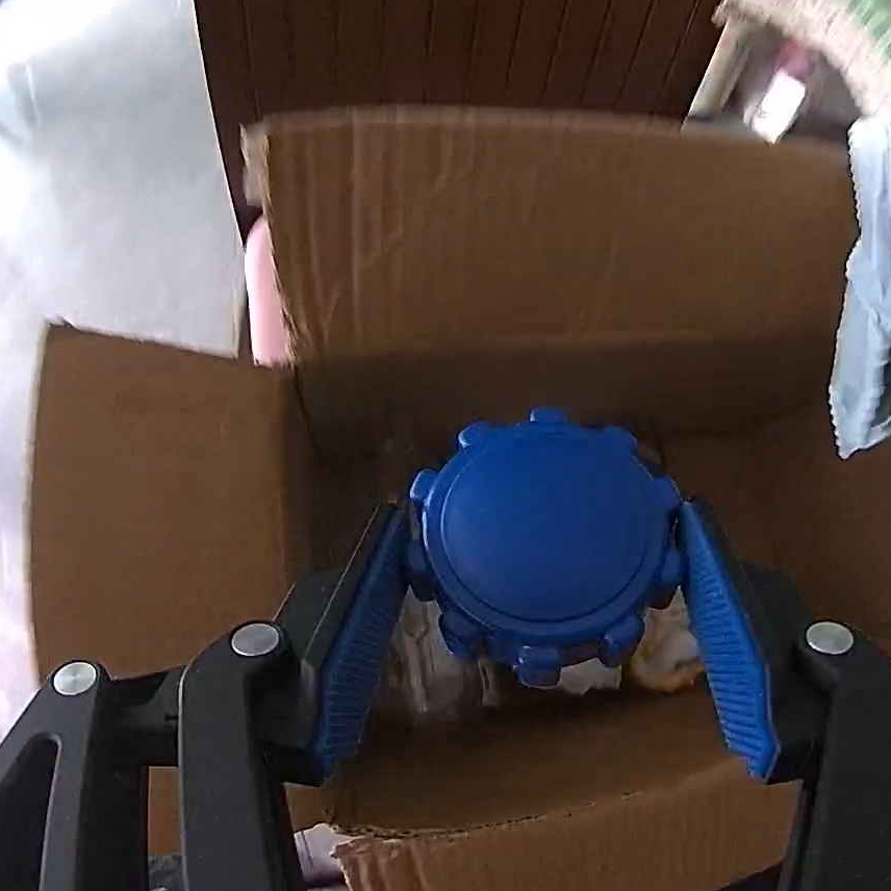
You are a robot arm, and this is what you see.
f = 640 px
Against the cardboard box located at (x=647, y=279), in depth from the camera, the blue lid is closer.
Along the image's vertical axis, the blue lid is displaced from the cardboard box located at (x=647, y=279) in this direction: down.
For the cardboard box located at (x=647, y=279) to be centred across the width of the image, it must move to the left.
